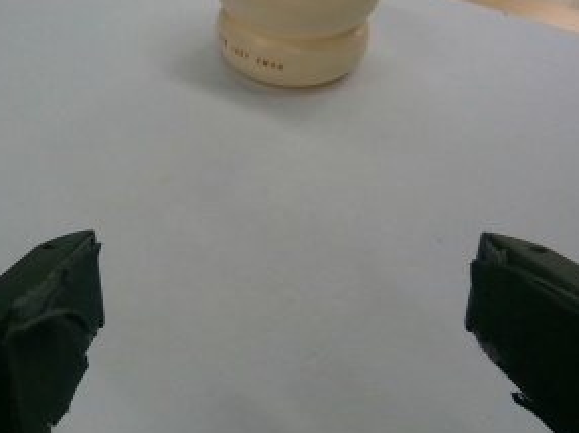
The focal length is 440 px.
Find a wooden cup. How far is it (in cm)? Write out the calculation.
Location: (296, 39)
Opposite edges: (219, 39), (367, 39)
Apparent size = 367 - 219 = 148 px
Physical size ≈ 9.3 cm
Depth = focal length × physical size / apparent size = 440 × 9.3 / 148 = 27.6 cm
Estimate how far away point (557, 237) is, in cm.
21.8
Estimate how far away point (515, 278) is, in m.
0.079
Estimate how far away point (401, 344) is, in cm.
18.3
